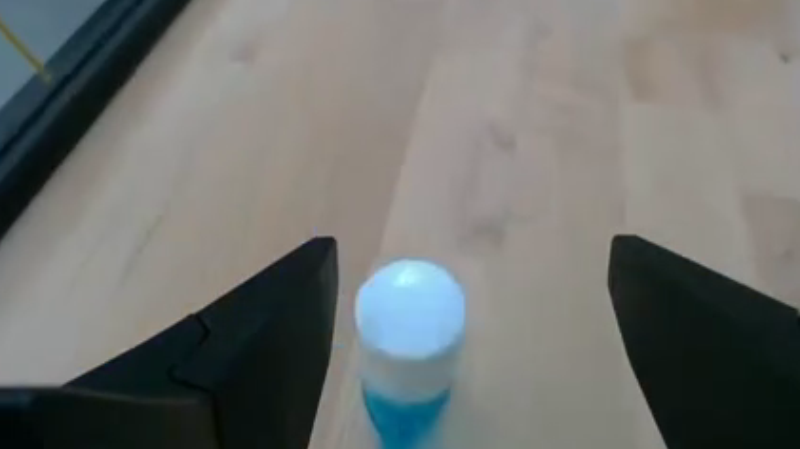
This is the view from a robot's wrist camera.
The breadth of the white cap @ (x=411, y=297) is about 0.020 metres.
From the lens, the white cap @ (x=411, y=297) is about 0.119 metres away.
